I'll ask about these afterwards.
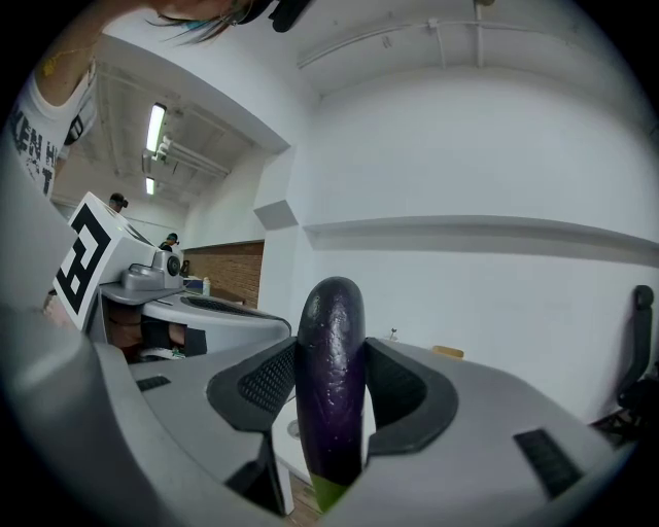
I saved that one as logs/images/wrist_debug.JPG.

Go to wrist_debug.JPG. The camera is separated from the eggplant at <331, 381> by 8 centimeters.
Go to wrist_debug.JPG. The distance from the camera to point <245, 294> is 181 centimeters.
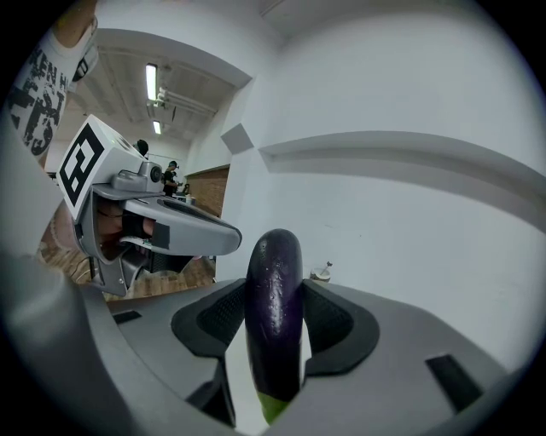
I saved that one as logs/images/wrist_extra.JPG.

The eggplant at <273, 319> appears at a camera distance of 8 centimeters.
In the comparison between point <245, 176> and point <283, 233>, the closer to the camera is point <283, 233>.
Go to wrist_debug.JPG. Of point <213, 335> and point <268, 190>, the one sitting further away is point <268, 190>.
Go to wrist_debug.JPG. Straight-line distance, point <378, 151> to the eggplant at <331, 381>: 123 centimeters.
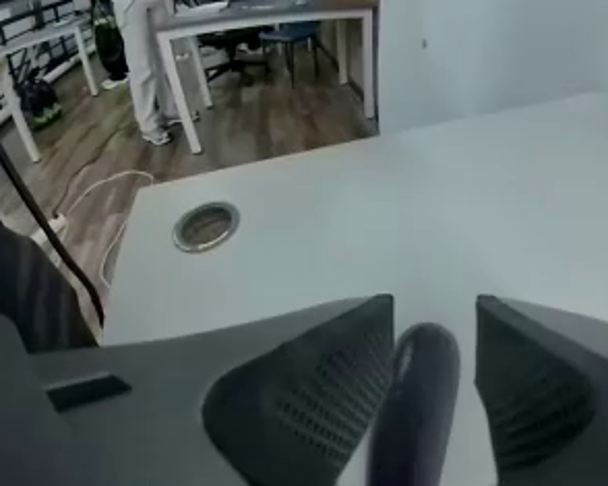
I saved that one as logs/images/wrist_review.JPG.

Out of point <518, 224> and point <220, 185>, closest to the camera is point <518, 224>.
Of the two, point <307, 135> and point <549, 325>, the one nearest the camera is point <549, 325>.
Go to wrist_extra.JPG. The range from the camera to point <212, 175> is 241 centimeters.
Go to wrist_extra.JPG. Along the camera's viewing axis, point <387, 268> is 45 centimeters out.
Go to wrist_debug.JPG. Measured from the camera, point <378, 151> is 92 centimeters away.
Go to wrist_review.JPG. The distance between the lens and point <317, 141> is 198 centimeters.
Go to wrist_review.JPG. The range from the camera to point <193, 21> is 153 centimeters.
